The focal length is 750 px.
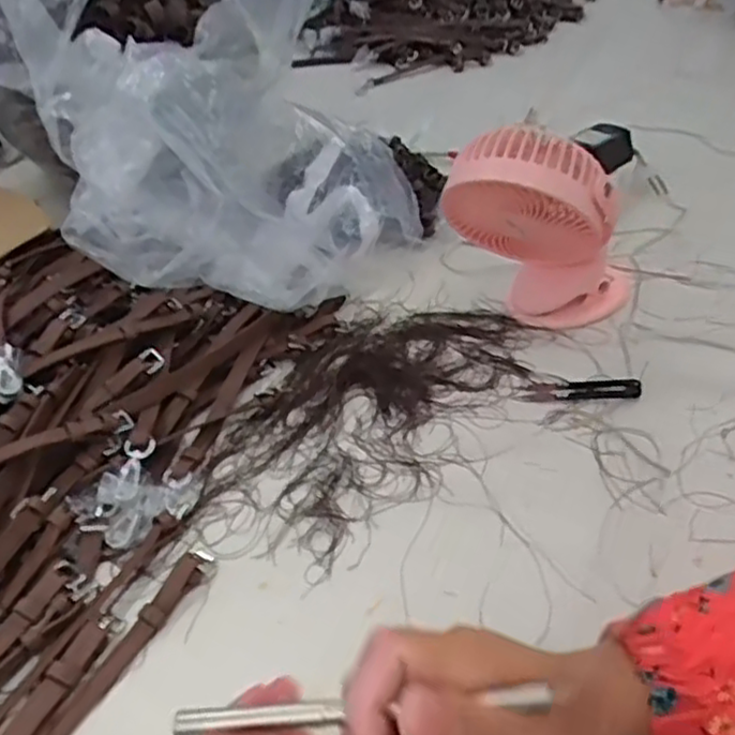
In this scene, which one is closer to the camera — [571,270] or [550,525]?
[550,525]

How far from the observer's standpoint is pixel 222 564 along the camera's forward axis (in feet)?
1.819

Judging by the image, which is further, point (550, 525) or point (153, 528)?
point (153, 528)

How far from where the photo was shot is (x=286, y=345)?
70.4 cm

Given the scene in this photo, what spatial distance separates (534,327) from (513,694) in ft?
1.368

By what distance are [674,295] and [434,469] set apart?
28.5 cm

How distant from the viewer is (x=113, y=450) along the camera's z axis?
24.76 inches

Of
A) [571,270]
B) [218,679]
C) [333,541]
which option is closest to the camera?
[218,679]

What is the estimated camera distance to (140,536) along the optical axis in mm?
581

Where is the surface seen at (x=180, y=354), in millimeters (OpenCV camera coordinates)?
(-175, -13, 716)

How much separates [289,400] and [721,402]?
0.361 m

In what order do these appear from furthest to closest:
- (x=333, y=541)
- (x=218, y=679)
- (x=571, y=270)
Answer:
1. (x=571, y=270)
2. (x=333, y=541)
3. (x=218, y=679)

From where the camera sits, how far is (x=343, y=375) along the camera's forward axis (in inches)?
26.05

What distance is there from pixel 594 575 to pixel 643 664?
0.163m

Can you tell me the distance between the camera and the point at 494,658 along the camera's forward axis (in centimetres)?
30.6

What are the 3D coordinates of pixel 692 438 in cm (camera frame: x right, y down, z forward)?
(24.2, 5.3, 54.3)

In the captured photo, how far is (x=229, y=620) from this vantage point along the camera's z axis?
52.3cm

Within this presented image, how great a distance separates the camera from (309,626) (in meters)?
0.512

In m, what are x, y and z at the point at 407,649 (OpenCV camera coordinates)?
(0.016, 0.108, 0.292)

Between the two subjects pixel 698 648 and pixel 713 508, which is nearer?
pixel 698 648

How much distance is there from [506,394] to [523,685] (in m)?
0.349

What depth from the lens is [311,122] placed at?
2.535 feet

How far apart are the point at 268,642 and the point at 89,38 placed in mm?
648
